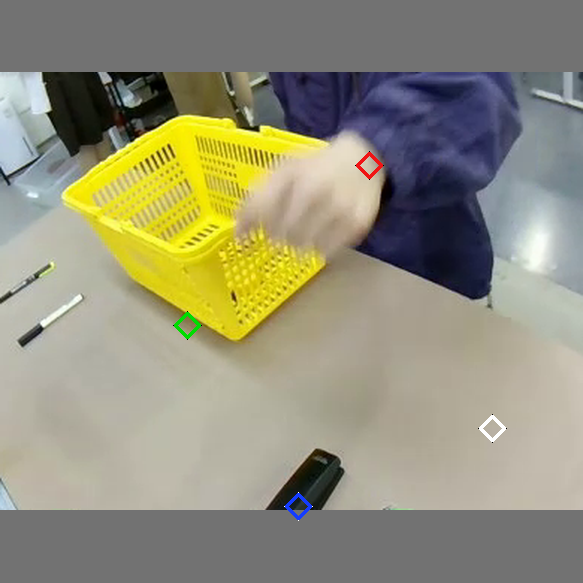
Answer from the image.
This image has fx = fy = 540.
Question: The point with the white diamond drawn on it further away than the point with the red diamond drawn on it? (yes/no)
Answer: yes

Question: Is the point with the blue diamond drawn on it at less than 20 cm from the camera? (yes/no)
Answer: no

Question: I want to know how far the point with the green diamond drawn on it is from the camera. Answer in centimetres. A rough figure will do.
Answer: 77 cm

